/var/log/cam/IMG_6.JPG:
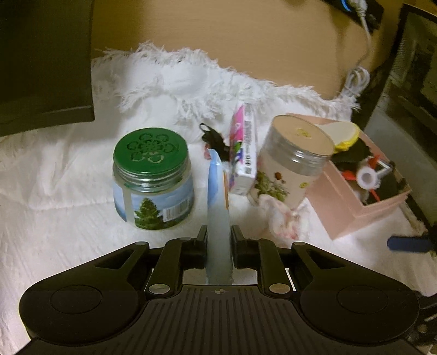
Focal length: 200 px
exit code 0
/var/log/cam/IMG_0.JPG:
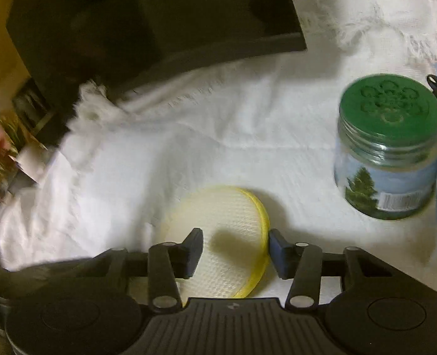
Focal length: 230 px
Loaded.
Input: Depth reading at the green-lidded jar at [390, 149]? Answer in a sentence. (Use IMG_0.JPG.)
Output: Along the camera's viewing axis, the green-lidded jar at [390, 149] is 0.080 m out.
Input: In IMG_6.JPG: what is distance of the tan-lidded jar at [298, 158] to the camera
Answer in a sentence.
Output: The tan-lidded jar at [298, 158] is at a depth of 0.172 m.
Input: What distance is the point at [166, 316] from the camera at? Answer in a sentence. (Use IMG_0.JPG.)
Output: The z-distance from the camera to the point at [166, 316] is 0.051 m.
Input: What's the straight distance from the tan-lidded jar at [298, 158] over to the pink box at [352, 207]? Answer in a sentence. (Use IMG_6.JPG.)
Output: In the real scene, the tan-lidded jar at [298, 158] and the pink box at [352, 207] are separated by 0.098 m, point to point.
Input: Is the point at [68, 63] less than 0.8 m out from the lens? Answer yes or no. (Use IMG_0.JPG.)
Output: Yes
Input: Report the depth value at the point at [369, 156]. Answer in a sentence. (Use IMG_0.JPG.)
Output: The camera depth at the point at [369, 156] is 0.091 m.
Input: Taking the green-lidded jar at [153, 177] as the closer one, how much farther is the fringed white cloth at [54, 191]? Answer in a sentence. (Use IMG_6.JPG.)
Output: With the green-lidded jar at [153, 177] set to zero depth, the fringed white cloth at [54, 191] sits at 0.047 m.
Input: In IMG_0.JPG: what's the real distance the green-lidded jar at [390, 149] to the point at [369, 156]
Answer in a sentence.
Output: The distance of the green-lidded jar at [390, 149] from the point at [369, 156] is about 0.012 m.
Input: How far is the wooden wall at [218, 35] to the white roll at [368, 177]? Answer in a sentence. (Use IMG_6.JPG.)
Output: The direct distance between the wooden wall at [218, 35] and the white roll at [368, 177] works out to 0.291 m.
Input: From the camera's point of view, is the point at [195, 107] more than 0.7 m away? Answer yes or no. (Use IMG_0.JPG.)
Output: No
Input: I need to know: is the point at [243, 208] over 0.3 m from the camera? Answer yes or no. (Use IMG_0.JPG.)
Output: No
